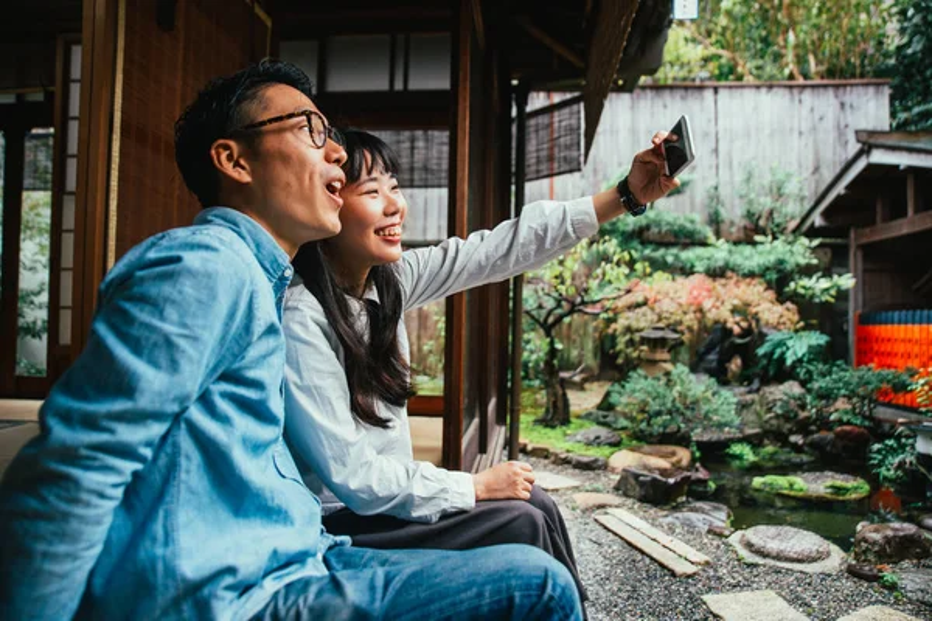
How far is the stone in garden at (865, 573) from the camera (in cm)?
376.6
